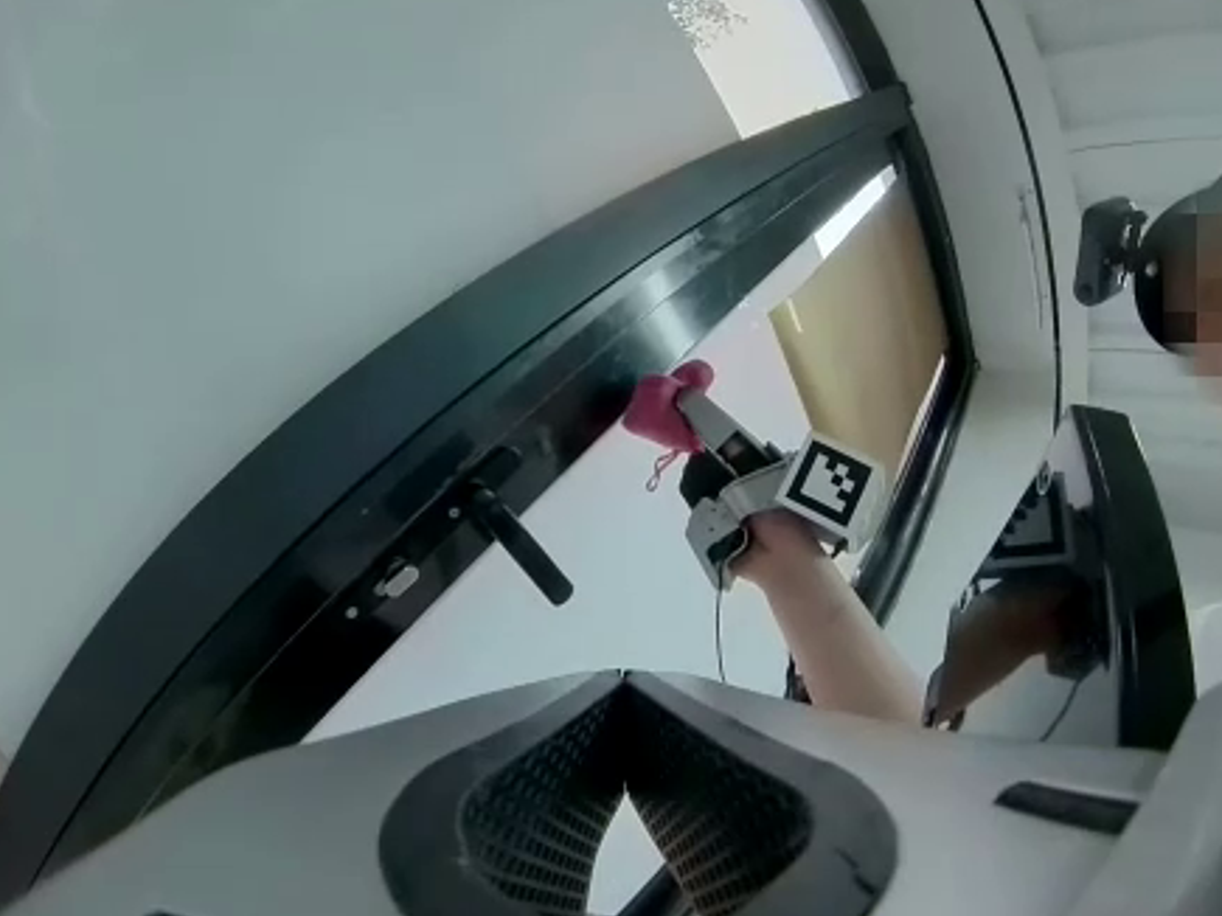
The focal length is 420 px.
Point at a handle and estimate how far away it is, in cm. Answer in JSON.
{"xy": [509, 538], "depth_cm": 31.7}
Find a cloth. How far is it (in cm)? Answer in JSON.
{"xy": [664, 406], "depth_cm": 38.7}
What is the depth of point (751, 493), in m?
0.330
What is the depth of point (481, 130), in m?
0.352
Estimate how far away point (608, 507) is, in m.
0.444
